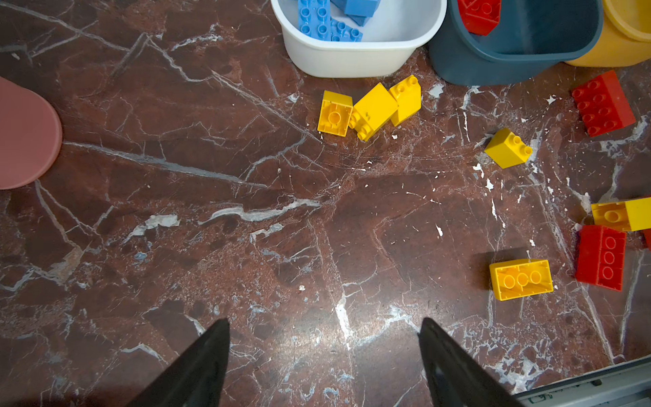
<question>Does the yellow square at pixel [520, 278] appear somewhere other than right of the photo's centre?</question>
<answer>no</answer>
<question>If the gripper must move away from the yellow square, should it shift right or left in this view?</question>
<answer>left</answer>
